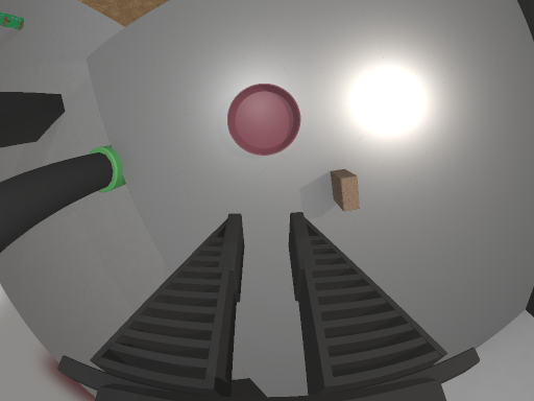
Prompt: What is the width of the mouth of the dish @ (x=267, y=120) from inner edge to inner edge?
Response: approximately 4 in

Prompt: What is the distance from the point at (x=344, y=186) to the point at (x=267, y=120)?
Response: approximately 6 in

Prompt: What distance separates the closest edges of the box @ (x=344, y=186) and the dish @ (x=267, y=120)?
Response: approximately 3 in

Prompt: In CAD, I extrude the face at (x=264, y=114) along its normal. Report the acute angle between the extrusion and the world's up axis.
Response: approximately 0 deg

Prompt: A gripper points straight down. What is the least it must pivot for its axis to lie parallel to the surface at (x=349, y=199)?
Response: approximately 90 deg

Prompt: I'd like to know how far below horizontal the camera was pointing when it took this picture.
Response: approximately 74 deg

